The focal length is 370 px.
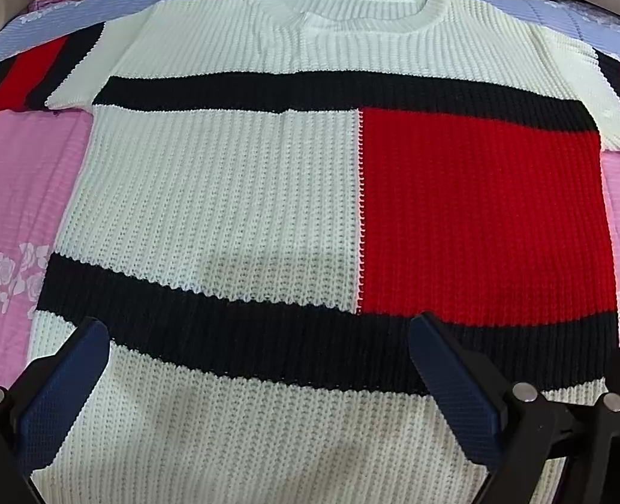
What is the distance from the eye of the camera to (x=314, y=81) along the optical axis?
0.29 m

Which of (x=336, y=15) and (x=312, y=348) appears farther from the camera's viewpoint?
(x=336, y=15)

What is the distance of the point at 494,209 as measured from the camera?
24.0 centimetres

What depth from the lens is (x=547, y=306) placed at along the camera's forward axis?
0.21 m

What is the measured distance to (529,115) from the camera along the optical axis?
0.27 m

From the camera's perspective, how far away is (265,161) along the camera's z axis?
0.26 meters

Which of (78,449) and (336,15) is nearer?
(78,449)

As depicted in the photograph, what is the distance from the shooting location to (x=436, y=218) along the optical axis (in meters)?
0.24

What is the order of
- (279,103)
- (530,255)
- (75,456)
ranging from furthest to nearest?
(279,103) > (530,255) > (75,456)

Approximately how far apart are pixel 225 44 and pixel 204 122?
0.349ft

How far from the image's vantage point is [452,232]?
235 mm

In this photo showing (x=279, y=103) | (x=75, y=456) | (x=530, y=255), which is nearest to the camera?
(x=75, y=456)

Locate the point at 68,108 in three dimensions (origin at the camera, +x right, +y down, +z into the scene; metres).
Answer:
(-0.241, -0.140, 0.291)

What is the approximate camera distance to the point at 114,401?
0.19m

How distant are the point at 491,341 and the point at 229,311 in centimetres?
16.2

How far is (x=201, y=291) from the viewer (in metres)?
0.22

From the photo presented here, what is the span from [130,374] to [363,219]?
179 millimetres

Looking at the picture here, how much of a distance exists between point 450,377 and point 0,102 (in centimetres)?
50.8

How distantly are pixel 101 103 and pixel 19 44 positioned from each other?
0.958ft

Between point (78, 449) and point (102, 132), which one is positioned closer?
point (78, 449)

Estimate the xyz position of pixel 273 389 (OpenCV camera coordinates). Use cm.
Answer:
(-1.9, 7.9, 20.0)

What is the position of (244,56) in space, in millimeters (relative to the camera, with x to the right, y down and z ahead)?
(-57, -181, 303)

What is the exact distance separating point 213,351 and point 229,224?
0.09 m
